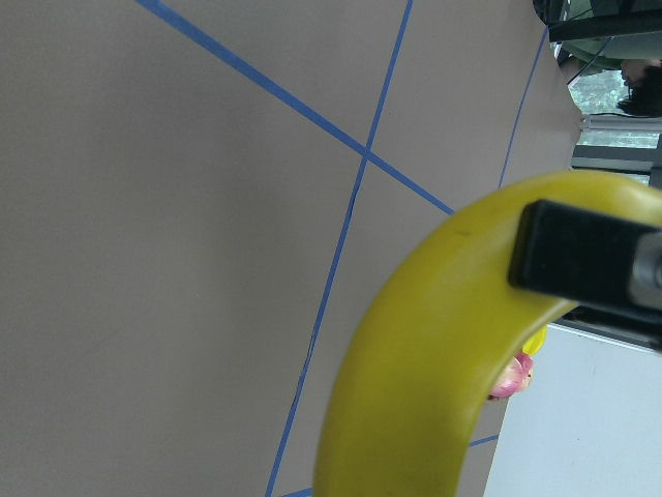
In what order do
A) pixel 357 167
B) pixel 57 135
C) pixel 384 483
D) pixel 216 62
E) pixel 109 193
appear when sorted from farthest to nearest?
pixel 357 167
pixel 216 62
pixel 109 193
pixel 57 135
pixel 384 483

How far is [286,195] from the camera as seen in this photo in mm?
457

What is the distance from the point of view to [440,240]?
0.12 m

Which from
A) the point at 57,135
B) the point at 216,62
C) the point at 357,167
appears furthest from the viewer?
the point at 357,167

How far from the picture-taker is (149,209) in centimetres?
35.1

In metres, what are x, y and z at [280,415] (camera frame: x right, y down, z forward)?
(-0.054, 0.176, 0.512)

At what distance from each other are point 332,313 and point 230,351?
147 millimetres

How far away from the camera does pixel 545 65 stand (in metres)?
0.93

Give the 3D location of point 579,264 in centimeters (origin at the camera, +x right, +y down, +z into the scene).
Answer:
(5.7, 0.3, 11.1)

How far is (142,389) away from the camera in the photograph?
1.231 ft

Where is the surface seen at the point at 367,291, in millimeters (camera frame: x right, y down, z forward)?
(46, 51, 597)

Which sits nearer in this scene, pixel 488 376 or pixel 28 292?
pixel 488 376

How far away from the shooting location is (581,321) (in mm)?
131

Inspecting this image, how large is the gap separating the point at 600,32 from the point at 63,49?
3.305 feet

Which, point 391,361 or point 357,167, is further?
point 357,167

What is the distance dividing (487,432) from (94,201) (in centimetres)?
101.7

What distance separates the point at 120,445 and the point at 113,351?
0.260 feet

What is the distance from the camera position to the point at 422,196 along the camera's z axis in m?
0.66

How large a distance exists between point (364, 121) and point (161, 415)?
35.5 cm

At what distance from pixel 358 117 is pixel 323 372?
29.0 centimetres

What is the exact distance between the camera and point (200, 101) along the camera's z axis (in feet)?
1.20

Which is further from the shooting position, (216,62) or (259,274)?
(259,274)

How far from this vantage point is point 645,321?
12.0 centimetres
